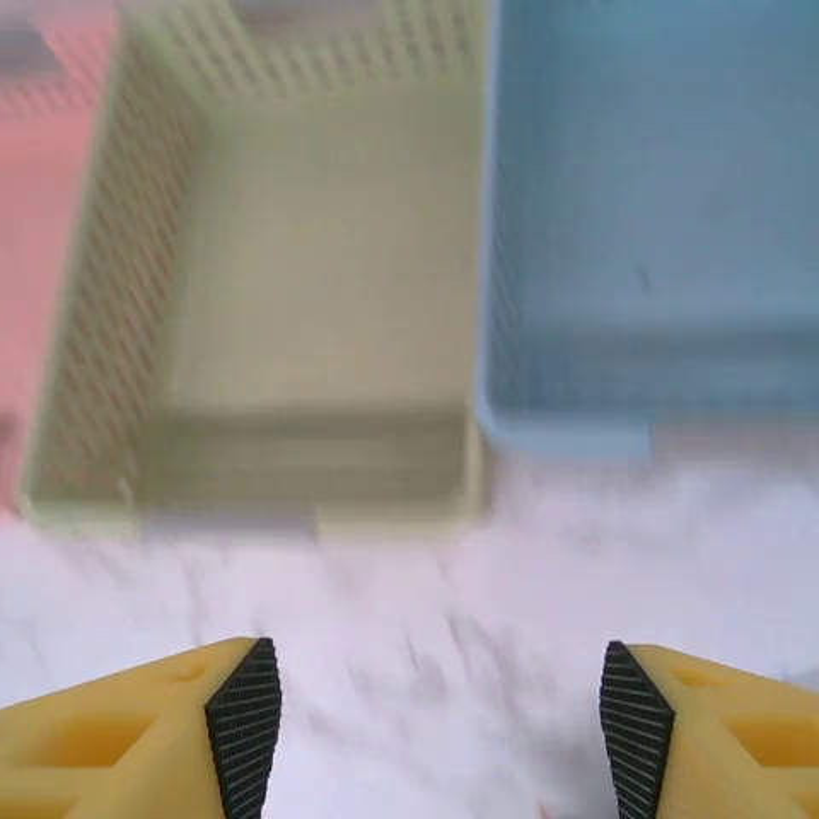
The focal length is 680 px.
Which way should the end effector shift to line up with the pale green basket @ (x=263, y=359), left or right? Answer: Left
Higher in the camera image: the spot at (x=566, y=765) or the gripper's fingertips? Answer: The gripper's fingertips
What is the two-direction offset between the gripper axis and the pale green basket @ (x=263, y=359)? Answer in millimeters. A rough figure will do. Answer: 101 mm to the left / 66 mm down
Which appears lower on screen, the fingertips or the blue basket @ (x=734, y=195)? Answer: The fingertips
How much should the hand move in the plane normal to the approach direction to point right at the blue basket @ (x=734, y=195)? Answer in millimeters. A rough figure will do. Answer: 150 mm to the right / 24 mm up
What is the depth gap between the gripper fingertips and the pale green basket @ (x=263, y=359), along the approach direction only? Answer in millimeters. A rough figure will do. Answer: 289 mm
